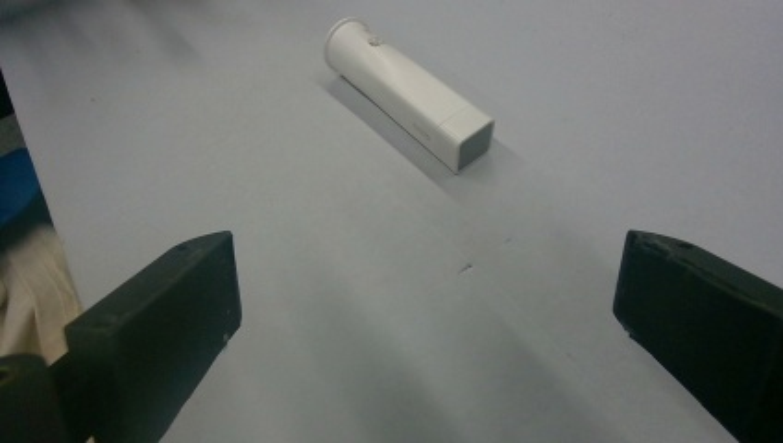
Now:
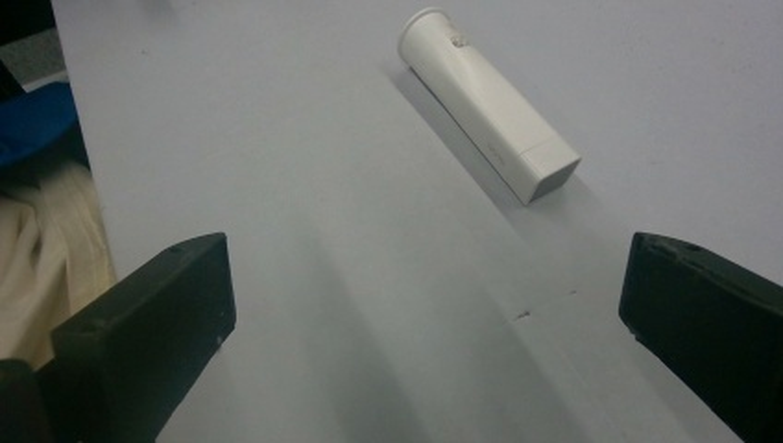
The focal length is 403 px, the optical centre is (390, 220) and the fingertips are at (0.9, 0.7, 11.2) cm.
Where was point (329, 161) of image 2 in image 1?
[275, 166]
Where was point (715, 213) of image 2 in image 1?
[625, 153]
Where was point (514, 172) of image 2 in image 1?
[438, 144]
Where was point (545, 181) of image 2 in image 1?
[465, 145]
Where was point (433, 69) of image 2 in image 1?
[356, 69]
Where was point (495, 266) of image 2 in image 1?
[436, 230]
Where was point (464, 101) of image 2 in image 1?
[386, 91]
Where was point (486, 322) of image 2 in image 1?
[433, 278]
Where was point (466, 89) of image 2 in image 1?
[386, 80]
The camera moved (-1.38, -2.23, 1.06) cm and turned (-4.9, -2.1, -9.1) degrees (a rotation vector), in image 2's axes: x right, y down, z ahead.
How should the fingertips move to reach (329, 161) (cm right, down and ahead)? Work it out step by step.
In image 1: (275, 166)
Lens distortion: small
Without the rotation = (275, 166) rotated by (4.9, 2.1, 9.1) degrees = (302, 115)
Parallax in y = 115 - 161 = -46 px
Pixels from centre = 115 - 220 = -105 px
Depth = (focal length × move down - pixels from centre × move ahead) / parallax = (403 × (-2.23) - (-105) × 1.06) / (-46) = (-898.69 - (-111.3)) / (-46) = -787.39 / (-46) = 17.1 cm
Right of the camera = (x - centre x) × depth / focal length = (329 - 390) × 17.1 / 403 = -2.6 cm
Down from the camera = (y - centre y) × depth / focal length = (161 - 220) × 17.1 / 403 = -2.5 cm
From the fingertips = (right, down, depth) - fingertips = (-2.6, -2.5, 17.1) - (0.9, 0.7, 11.2) = (-3.5, -3.2, 5.9) cm
Between the fingers? no
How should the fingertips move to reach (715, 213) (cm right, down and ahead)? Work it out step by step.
In image 1: (625, 153)
Lens distortion: small
Without the rotation = (625, 153) rotated by (4.9, 2.1, 9.1) degrees = (660, 156)
Parallax in y = 156 - 213 = -57 px
Pixels from centre = 156 - 220 = -64 px
Depth = (focal length × move down - pixels from centre × move ahead) / parallax = (403 × (-2.23) - (-64) × 1.06) / (-57) = (-898.69 - (-67.84)) / (-57) = -830.85 / (-57) = 14.6 cm
Right of the camera = (x - centre x) × depth / focal length = (715 - 390) × 14.6 / 403 = 11.8 cm
Down from the camera = (y - centre y) × depth / focal length = (213 - 220) × 14.6 / 403 = -0.3 cm
From the fingertips = (right, down, depth) - fingertips = (11.8, -0.3, 14.6) - (0.9, 0.7, 11.2) = (10.9, -1.0, 3.4) cm
Between the fingers? no
